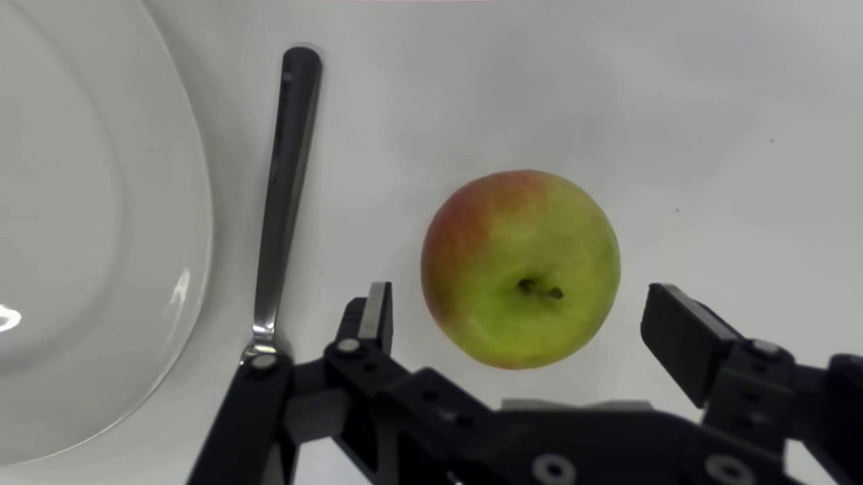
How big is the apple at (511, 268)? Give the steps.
True span ≈ 6.3 cm
Endpoints: (421, 274), (619, 263)
Apparent span = √((619 - 421)² + (274 - 263)²) = 198 px
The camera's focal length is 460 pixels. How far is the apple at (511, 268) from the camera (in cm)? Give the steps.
Distance = focal length × true span / apparent span = 460 × 6.3 / 198 = 14.6 cm
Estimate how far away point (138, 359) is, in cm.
20.3
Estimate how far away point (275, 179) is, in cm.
19.4
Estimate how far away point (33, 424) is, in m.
0.215
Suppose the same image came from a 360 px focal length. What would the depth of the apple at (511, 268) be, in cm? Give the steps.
Distance = focal length × true span / apparent span = 360 × 6.3 / 198 = 11.5 cm
